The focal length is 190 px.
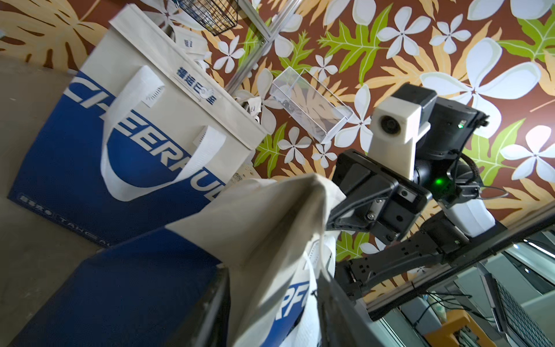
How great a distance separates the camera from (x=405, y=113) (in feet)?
0.54

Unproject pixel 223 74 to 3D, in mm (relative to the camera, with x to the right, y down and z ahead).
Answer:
(-221, -380, 826)

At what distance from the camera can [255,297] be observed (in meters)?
0.07

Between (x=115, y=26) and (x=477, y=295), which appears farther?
(x=477, y=295)

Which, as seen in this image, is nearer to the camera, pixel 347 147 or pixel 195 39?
pixel 195 39

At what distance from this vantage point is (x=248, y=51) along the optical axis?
815 millimetres

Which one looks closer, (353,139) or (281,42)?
(353,139)

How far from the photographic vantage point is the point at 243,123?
25.3 centimetres

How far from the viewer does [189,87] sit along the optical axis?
232mm

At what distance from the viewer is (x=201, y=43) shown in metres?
0.43

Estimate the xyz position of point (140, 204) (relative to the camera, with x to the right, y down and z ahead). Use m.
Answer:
(-0.178, 0.042, 0.258)

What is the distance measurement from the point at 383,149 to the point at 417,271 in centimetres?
72.1

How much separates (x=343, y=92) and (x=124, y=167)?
2.320 ft

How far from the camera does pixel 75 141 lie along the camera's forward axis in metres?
0.23

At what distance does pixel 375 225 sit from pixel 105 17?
661mm

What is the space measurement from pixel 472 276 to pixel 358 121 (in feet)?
1.90

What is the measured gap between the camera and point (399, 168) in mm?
209

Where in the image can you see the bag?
(255, 216)
